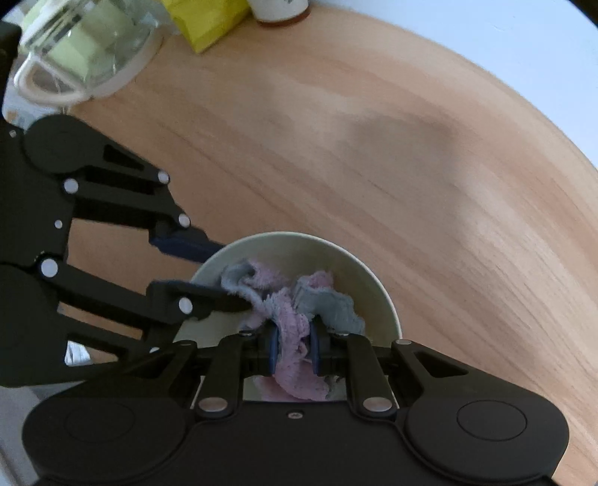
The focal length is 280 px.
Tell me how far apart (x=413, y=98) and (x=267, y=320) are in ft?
0.743

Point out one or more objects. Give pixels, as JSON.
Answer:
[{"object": "patterned cup", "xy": [278, 11]}, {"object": "glass jug", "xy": [75, 49]}, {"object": "yellow packet", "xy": [205, 22]}]

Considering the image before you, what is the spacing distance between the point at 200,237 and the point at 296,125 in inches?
5.46

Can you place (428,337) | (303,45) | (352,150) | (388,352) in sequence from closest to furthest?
(388,352)
(428,337)
(352,150)
(303,45)

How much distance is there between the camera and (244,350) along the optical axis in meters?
0.095

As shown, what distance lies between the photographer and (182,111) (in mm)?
259

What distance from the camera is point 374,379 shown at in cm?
6.9

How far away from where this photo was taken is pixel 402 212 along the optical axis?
19.7 centimetres

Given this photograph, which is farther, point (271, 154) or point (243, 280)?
point (271, 154)

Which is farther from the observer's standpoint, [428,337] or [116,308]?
[428,337]

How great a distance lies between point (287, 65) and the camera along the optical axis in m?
0.240

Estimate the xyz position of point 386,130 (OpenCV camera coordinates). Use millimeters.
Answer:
(76, -110, 209)

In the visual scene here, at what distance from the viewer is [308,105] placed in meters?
0.227

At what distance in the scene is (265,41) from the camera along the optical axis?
10.00 inches

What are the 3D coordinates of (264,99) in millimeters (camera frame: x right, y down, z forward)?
(-29, -155, 238)

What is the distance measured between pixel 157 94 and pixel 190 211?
0.185m

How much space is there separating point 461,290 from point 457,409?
0.513 feet

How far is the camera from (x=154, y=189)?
0.471ft
